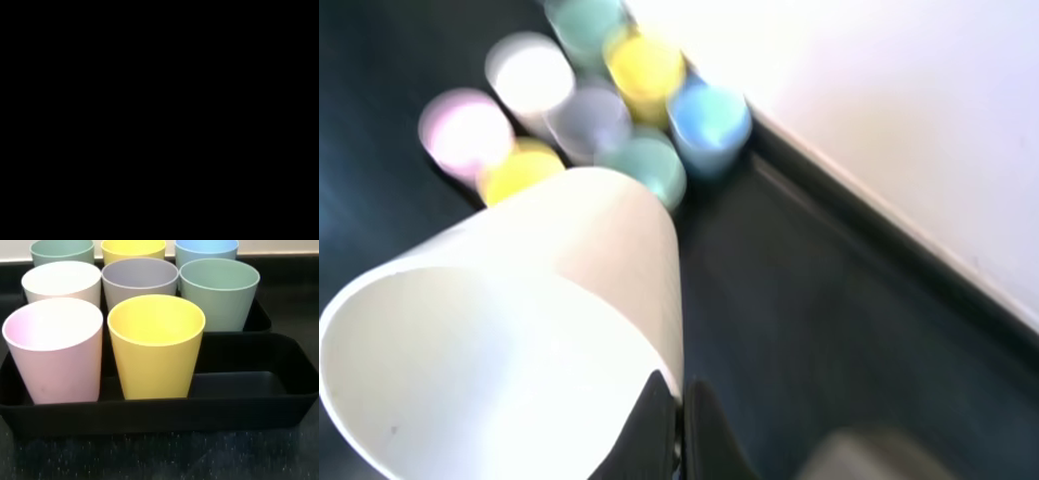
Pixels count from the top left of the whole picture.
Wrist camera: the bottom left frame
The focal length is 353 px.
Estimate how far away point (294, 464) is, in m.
0.265
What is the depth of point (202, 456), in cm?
27.2
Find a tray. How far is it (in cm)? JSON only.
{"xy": [254, 413], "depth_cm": 27.3}
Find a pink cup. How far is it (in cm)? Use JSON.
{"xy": [55, 350], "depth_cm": 23.7}
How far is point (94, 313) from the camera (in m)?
0.281
